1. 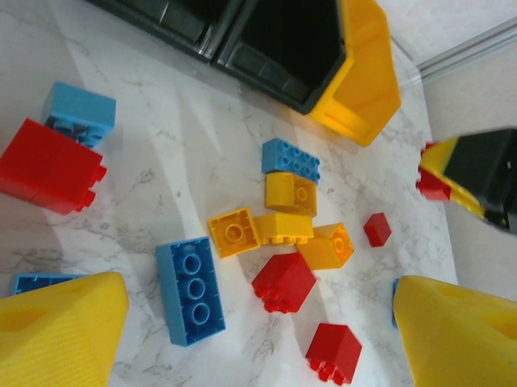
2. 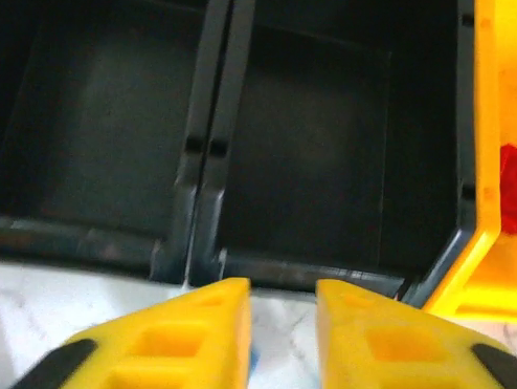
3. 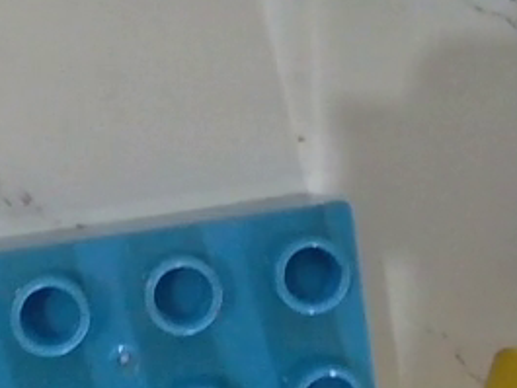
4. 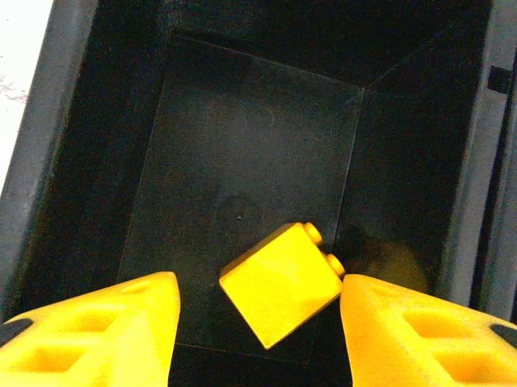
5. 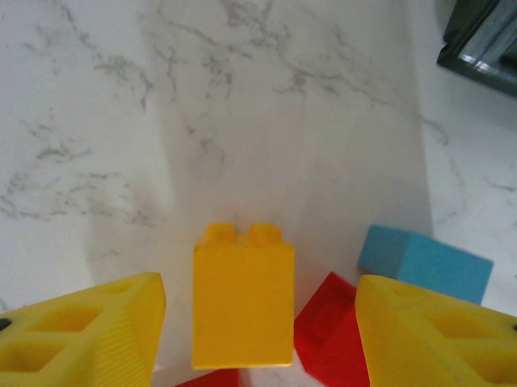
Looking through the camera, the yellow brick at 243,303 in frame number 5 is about 98 millimetres away.
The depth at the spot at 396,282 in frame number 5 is 83 millimetres.
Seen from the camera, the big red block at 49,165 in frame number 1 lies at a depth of 154 millimetres.
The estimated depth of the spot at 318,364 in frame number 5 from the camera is 100 millimetres.
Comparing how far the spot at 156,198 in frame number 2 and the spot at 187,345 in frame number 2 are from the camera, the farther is the spot at 156,198 in frame number 2.
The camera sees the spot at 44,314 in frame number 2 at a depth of 217 millimetres.
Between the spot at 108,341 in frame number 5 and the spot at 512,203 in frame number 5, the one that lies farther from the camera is the spot at 512,203 in frame number 5.
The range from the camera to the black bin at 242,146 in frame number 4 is 154 millimetres.
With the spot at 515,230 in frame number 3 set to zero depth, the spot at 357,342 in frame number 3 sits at -23 millimetres.
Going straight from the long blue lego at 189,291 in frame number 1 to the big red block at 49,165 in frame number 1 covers 112 millimetres.
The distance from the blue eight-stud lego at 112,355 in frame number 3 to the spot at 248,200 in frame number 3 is 33 millimetres.
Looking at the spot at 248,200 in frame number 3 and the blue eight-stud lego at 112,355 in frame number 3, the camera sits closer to the blue eight-stud lego at 112,355 in frame number 3.
